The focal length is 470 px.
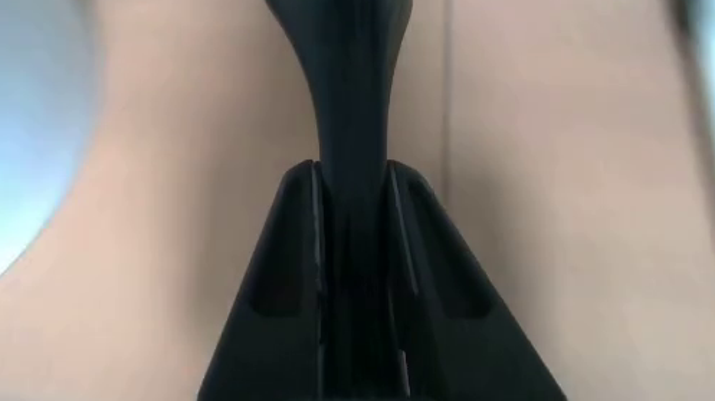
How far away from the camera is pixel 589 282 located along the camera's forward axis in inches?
5.84

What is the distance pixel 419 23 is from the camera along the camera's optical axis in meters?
0.178

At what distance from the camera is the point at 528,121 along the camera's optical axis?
164 millimetres

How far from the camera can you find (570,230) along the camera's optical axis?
0.153 meters

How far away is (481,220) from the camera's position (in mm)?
155

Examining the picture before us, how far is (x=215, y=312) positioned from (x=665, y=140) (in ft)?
0.512

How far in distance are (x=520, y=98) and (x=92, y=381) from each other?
0.561 ft

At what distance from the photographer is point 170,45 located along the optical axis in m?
0.182

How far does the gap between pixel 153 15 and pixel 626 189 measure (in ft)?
0.616

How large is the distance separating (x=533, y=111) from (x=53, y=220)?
0.570ft

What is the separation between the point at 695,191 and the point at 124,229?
187mm

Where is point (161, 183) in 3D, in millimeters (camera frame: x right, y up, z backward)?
(-71, 6, -164)

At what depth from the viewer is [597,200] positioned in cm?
15.5

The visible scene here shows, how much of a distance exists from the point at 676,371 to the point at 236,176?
5.73 inches

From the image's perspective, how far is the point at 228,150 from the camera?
0.167 metres

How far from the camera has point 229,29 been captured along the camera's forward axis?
182 mm

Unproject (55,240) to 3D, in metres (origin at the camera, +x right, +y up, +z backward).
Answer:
(-0.108, -0.014, -0.158)

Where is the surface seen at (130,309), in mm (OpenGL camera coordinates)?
(-76, -37, -151)
